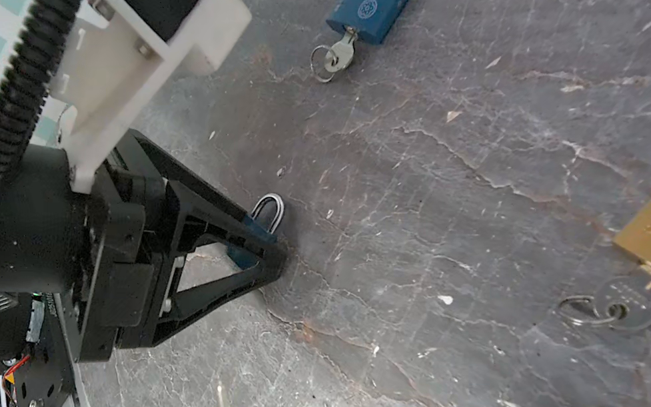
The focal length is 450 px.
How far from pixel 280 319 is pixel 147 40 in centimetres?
13.7

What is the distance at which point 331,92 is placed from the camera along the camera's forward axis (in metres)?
0.26

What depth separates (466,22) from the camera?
0.23m

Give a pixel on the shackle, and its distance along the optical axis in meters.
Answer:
(270, 210), 0.255 meters

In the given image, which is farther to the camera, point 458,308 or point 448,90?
point 448,90

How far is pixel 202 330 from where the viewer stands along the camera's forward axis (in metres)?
0.25

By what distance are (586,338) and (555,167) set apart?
0.190 feet

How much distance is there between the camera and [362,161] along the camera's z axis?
232mm

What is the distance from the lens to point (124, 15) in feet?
0.46

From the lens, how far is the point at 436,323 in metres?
0.18

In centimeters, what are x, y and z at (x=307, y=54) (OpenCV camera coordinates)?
(-1.4, -8.3, 28.3)

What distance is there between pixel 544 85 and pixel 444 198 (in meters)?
0.05

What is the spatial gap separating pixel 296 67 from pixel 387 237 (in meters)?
0.13

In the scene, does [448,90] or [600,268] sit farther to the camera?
[448,90]

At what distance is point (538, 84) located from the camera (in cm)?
19.8

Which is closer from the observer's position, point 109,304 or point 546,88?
point 109,304

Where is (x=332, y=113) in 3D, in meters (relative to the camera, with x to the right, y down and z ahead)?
(0.001, -0.045, 0.255)

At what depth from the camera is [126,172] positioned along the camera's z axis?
171 millimetres
